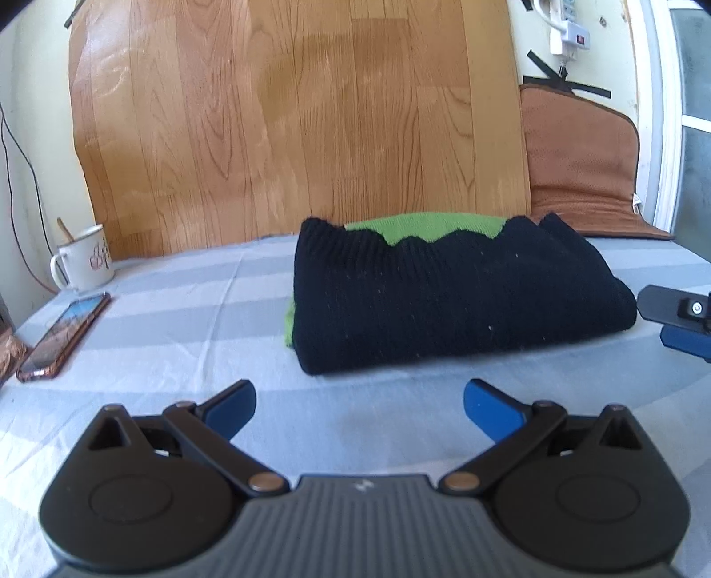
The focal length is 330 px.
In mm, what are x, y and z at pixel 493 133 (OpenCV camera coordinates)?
(201, -265, 433)

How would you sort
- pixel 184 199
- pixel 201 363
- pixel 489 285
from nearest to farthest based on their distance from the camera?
pixel 489 285 < pixel 201 363 < pixel 184 199

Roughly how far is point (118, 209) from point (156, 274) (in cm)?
18.9

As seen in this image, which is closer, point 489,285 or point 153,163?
point 489,285

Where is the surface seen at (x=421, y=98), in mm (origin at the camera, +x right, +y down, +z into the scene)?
(85, -299, 410)

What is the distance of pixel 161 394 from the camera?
0.189m

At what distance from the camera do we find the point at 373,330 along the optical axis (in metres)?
0.180

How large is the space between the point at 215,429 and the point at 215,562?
6.4 cm

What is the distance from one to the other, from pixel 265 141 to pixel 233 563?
0.489m

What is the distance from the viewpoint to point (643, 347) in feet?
0.613

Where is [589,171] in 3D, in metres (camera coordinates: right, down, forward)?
(0.411, -0.242, 0.464)

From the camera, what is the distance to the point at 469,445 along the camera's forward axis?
14.9 centimetres

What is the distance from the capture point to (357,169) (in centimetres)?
45.2

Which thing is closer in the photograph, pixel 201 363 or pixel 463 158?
pixel 201 363

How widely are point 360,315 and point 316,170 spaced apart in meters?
0.339

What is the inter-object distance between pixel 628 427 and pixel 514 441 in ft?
0.127

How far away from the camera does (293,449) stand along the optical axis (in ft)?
0.511

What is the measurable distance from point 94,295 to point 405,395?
16.19 inches

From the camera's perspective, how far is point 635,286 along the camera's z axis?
0.263m

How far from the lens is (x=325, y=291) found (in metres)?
0.195

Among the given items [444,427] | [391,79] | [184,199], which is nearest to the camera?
[444,427]

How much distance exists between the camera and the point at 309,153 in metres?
0.437

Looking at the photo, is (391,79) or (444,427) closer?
(444,427)
